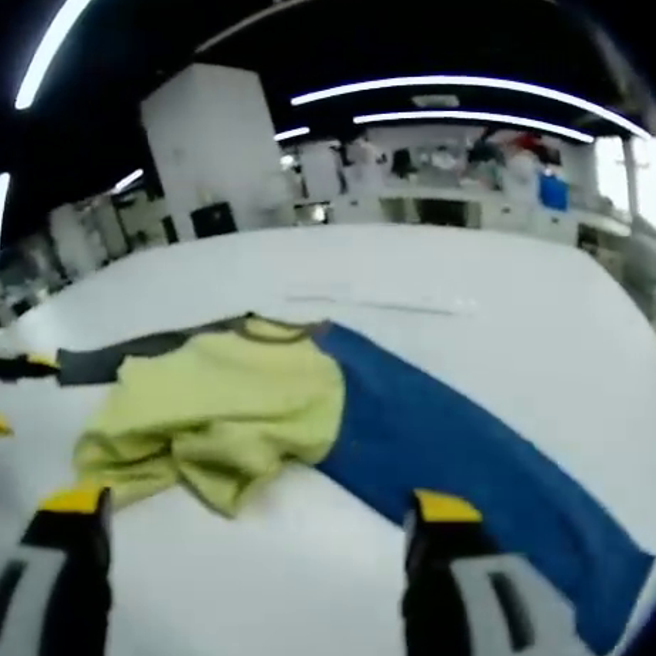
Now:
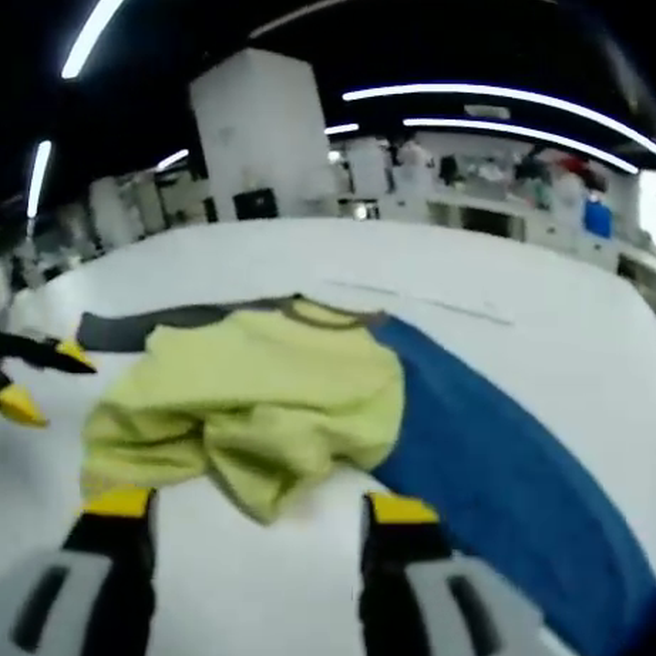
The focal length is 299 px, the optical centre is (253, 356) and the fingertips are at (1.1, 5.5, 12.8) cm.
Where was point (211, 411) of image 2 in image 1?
[178, 430]
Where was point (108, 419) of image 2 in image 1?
[93, 445]
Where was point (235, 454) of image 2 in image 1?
[200, 464]
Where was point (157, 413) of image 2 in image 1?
[133, 436]
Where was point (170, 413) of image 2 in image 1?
[144, 435]
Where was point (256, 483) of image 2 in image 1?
[219, 485]
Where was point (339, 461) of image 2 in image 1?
[289, 460]
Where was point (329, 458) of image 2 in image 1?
[277, 459]
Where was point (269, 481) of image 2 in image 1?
[229, 483]
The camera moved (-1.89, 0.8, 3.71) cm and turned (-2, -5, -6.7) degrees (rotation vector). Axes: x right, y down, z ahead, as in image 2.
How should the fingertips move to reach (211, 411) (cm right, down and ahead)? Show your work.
Same point in image 1: (178, 430)
Lens distortion: too large to triangulate
Depth ≈ 19.9 cm
Right of the camera = (x − centre x) × depth ÷ focal length = (211 − 253) × 19.9 ÷ 299 = -2.8 cm
Down from the camera = (y − centre y) × depth ÷ focal length = (411 − 356) × 19.9 ÷ 299 = 3.7 cm
From the fingertips = (right, down, depth) − fingertips = (-2.8, 3.7, 19.9) − (1.1, 5.5, 12.8) = (-3.9, -1.8, 7.1) cm
Is that point where the fingertips would close? no
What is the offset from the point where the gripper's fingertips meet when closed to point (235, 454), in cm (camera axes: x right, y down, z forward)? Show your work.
Same point in image 1: (200, 464)
Lens distortion: too large to triangulate
Depth ≈ 17.8 cm
Right of the camera ≈ -1.1 cm
Down from the camera ≈ 6.1 cm
From the fingertips = (right, down, depth) − fingertips = (-1.1, 6.1, 17.8) − (1.1, 5.5, 12.8) = (-2.2, 0.6, 5.0) cm
Is that point where the fingertips would close? no
